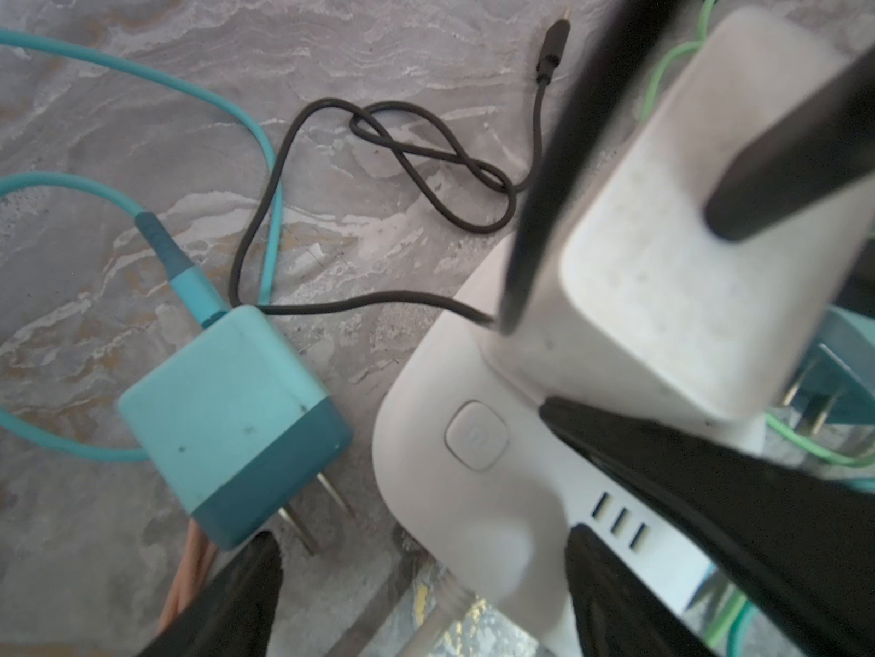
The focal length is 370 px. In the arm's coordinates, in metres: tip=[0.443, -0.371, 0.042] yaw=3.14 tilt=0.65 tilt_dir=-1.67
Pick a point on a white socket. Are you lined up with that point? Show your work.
White socket: at (474, 512)
Spot straight below the gripper: (419, 548)
Error right in the image ≈ 0.015 m
Error up in the image ≈ 0.008 m
Image right, in the arm's axes = (cos(yaw), sin(yaw)) = (cos(3.14), sin(3.14)) = (-1.000, 0.002)
Image up, in the arm's axes = (-sin(yaw), cos(yaw)) = (-0.002, -1.000)
Move = error right × image right + error up × image up = 0.015 × (-1.000, 0.002) + 0.008 × (-0.002, -1.000) = (-0.015, -0.008) m
New position = tip + move = (0.443, -0.371) + (-0.015, -0.008) = (0.428, -0.379) m
Length of the move = √((-0.015)² + (-0.008)²) = 0.017 m
Lined up (within 0.02 m)? 0.017 < 0.02, so yes
